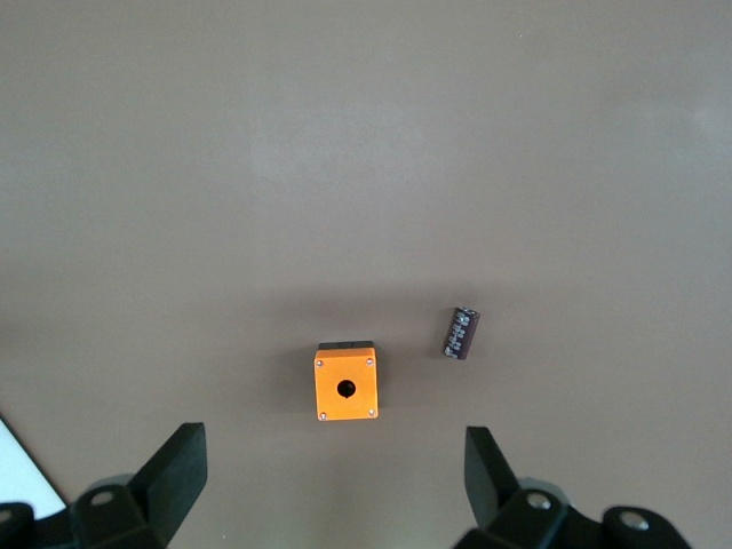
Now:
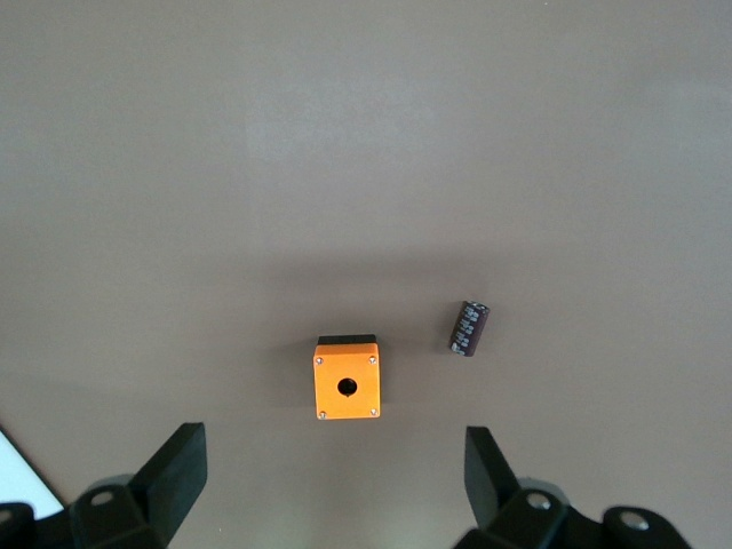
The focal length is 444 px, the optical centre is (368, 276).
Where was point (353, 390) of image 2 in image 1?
[352, 392]
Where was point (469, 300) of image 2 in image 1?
[460, 306]
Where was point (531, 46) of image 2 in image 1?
[509, 72]
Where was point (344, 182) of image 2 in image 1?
[342, 197]
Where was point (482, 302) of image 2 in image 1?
[472, 308]
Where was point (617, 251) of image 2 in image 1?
[597, 258]
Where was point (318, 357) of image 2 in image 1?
[318, 360]
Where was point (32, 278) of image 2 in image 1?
[51, 291]
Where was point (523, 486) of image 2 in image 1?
on the gripper
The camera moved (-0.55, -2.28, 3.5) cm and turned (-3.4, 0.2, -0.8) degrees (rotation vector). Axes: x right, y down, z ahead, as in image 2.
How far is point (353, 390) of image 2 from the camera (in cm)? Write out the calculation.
Same point in image 1: (352, 392)
Lens distortion: small
Corrected for the turn = (352, 392) rotated by (3.4, -0.2, 0.8) degrees = (349, 364)
Shift in y = 364 − 390 = -26 px
Pixels from centre = 364 − 276 = 88 px
Depth = (focal length × move down − pixels from centre × move ahead) / shift = (444 × (-2.28) − 88 × 3.5) / (-26) = (-1012.32 − 308) / (-26) = -1320.32 / (-26) = 50.8 cm
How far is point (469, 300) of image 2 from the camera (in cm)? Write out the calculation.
Same point in image 1: (460, 306)
Lens distortion: small
Corrected for the turn = (460, 306) rotated by (3.4, -0.2, 0.8) degrees = (458, 281)
Shift in y = 281 − 300 = -19 px
Pixels from centre = 281 − 276 = 5 px
Depth = (focal length × move down − pixels from centre × move ahead) / shift = (444 × (-2.28) − 5 × 3.5) / (-19) = (-1012.32 − 17.5) / (-19) = -1029.82 / (-19) = 54.2 cm
